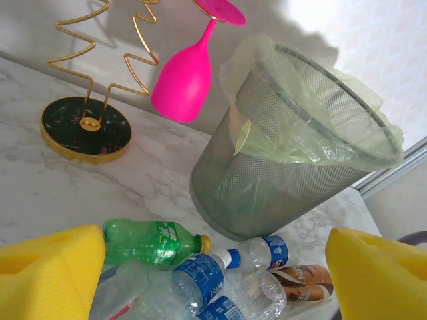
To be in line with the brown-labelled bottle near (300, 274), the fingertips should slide 14 cm to the right.
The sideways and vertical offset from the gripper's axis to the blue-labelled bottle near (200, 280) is 2 cm to the left and 24 cm down.
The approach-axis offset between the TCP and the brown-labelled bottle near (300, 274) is 22 cm.
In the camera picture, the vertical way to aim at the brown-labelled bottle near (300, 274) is down.
